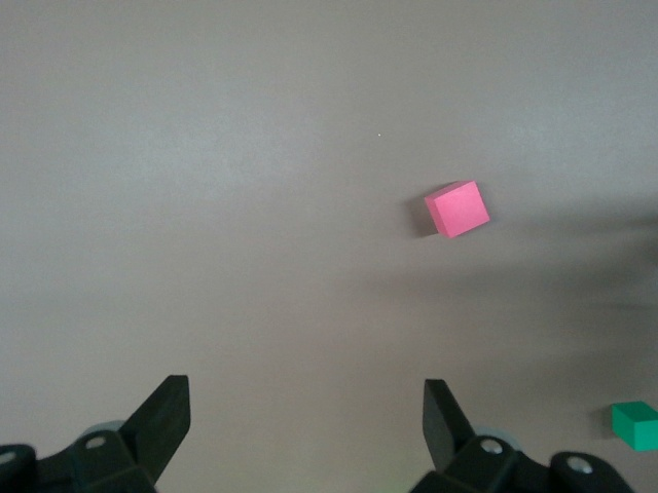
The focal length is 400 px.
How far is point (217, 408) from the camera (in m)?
0.66
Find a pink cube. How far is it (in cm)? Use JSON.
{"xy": [458, 210], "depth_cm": 53.6}
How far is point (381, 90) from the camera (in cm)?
56.8
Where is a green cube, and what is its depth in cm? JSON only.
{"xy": [633, 418], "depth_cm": 60.7}
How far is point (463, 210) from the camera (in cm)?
53.6
